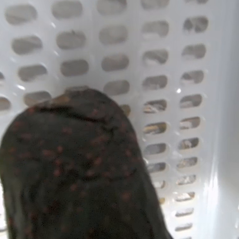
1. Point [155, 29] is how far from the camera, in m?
0.080
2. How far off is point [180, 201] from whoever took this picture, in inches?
4.4
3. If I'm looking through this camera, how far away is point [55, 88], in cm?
8.0
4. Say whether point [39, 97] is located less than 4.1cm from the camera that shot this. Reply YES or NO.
NO
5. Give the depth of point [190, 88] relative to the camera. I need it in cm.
9.0
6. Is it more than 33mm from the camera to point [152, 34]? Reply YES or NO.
YES
